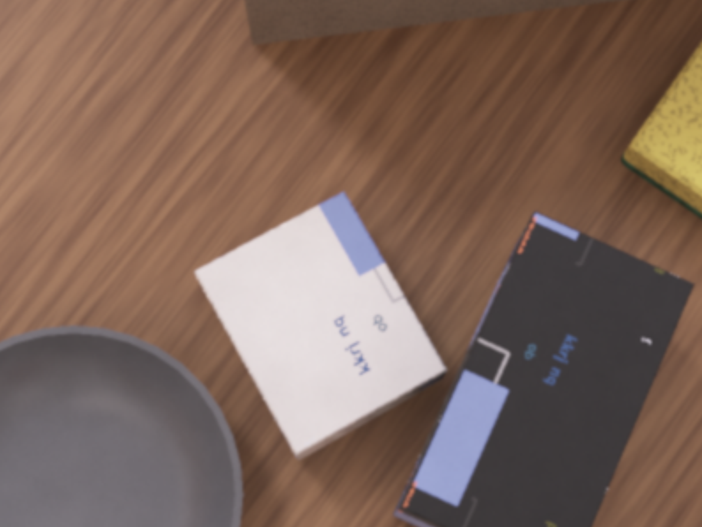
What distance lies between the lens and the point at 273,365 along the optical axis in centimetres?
54.1

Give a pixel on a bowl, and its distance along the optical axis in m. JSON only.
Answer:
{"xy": [66, 501], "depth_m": 0.553}

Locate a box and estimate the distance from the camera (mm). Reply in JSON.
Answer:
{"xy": [545, 402], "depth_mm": 491}

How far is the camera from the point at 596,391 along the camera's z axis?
0.492 metres

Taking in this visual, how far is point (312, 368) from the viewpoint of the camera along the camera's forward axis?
540mm

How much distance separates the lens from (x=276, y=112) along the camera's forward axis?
592 millimetres

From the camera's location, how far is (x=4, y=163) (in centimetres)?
58.7

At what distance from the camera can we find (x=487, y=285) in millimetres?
577

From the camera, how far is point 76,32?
599 mm

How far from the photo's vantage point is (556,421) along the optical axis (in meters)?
0.490
